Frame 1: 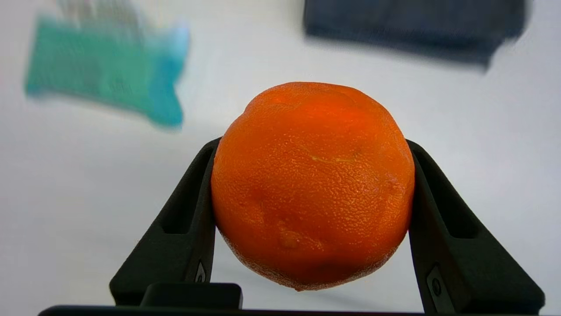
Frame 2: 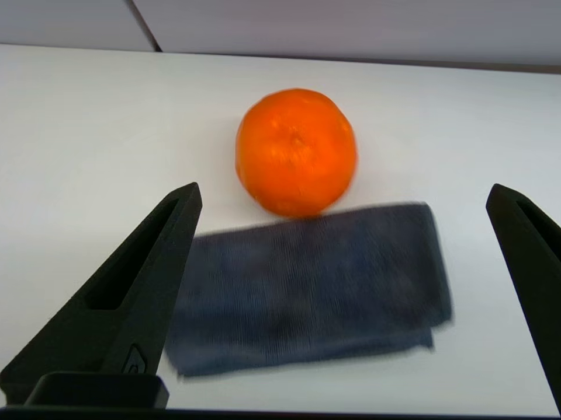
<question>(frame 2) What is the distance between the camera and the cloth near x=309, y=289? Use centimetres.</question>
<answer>approximately 24.4cm</answer>
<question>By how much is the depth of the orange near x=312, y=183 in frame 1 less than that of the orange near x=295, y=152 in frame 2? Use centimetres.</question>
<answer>13.4cm</answer>
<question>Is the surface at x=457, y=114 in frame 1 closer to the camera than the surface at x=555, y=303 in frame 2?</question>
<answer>no</answer>
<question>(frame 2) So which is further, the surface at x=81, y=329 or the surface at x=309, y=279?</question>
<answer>the surface at x=309, y=279</answer>
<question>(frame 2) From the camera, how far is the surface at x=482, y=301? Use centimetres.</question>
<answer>approximately 27.1cm</answer>
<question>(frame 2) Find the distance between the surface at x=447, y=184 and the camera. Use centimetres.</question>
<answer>approximately 28.4cm</answer>
